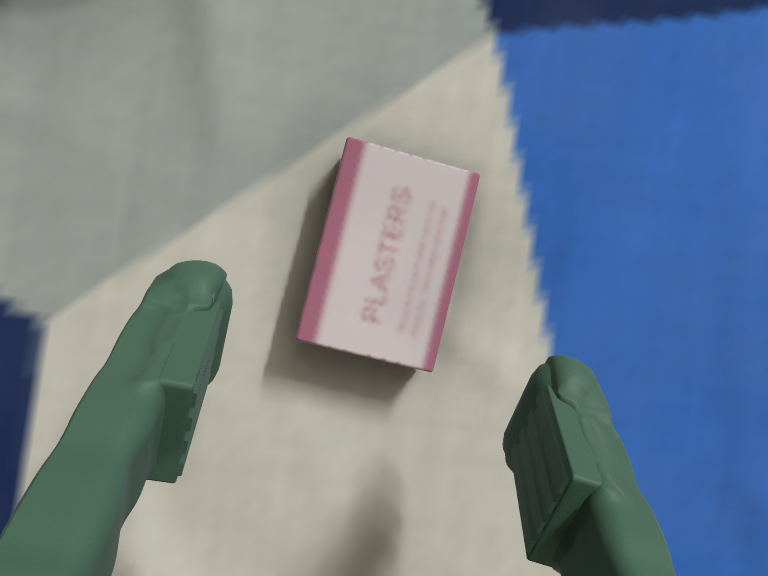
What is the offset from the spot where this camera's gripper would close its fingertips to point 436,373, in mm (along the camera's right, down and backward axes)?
(19, 10, -59)

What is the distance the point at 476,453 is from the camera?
19.4 centimetres

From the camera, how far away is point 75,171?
7.12 inches

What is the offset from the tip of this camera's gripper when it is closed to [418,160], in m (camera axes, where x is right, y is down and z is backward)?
(0.012, -0.057, -0.040)

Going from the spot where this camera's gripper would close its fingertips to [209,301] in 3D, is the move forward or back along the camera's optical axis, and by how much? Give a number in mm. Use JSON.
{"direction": "back", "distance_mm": 20}

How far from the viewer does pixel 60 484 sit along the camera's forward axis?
0.071m

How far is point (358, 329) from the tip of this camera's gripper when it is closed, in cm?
3.7

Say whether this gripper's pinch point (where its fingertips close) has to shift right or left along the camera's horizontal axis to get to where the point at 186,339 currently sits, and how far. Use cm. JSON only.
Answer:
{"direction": "left", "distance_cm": 3.3}

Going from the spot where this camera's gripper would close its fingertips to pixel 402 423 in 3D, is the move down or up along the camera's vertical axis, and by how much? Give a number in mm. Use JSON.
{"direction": "down", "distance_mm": 26}

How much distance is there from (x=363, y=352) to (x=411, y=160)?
59mm

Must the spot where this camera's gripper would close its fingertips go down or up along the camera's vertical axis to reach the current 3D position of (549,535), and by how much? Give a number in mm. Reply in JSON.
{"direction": "down", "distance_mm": 27}

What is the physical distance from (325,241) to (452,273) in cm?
3.9

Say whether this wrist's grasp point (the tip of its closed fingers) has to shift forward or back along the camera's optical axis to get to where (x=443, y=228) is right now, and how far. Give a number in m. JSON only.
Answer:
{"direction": "forward", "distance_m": 0.040}

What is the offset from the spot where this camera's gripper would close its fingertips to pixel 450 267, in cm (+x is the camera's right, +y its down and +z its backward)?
(2.2, -2.5, -4.0)

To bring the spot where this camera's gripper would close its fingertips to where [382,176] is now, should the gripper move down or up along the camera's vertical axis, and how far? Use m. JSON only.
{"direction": "up", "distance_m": 0.051}

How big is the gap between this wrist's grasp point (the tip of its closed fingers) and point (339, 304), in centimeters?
4.0

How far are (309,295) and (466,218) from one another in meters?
0.052

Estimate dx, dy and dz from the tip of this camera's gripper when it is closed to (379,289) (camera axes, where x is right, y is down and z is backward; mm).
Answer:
(1, -18, -37)

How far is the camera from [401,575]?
0.624 feet

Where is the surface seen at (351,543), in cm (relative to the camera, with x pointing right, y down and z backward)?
(-1.0, 8.2, -18.8)
